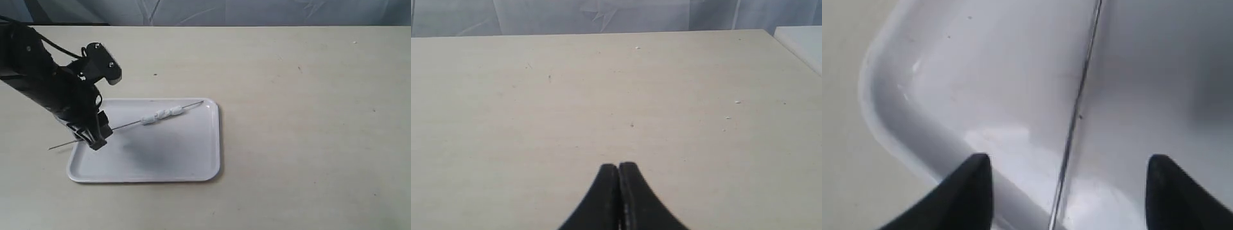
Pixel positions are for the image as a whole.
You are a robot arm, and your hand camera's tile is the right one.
Would the gripper still be short of the skewer at (1075,119) after advancing 0.91 inches in the direction it points? True or false? true
How far is it from the fingertips to the tray at (898,119) in inches? approx. 3.4 inches
The gripper needs to line up with the skewer at (1075,119); what side-to-side move does that take in inches? 0.1 inches right
